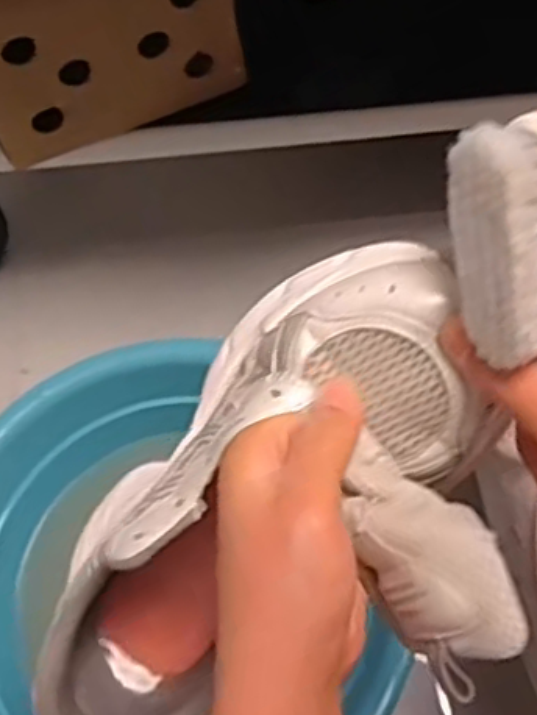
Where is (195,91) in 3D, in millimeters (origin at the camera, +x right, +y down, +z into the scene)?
(-57, -212, 722)

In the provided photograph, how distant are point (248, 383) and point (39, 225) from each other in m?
0.610

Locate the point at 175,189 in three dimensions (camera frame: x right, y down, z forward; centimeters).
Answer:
(-9.6, -17.6, 95.8)

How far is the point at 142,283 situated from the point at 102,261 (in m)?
0.048

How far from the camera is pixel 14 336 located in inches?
35.58

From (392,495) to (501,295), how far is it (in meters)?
0.084

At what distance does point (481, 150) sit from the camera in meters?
0.286

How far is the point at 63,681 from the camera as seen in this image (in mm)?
388

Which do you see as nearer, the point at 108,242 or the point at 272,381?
the point at 272,381

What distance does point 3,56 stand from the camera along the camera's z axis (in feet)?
2.040

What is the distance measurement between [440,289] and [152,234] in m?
0.665

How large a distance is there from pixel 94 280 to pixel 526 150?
720 millimetres

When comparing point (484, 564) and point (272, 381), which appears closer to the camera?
point (484, 564)

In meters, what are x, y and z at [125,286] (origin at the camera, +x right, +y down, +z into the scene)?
(-0.147, -0.076, 0.966)

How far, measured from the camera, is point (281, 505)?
12.44 inches

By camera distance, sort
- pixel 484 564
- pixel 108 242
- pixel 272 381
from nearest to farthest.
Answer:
pixel 484 564
pixel 272 381
pixel 108 242

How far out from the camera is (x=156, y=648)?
0.441 meters

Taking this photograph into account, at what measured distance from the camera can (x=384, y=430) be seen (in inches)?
13.68

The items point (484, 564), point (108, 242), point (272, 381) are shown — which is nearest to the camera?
point (484, 564)

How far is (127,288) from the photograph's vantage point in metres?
0.967

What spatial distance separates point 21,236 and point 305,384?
25.00 inches

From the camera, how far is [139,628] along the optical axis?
44.5cm
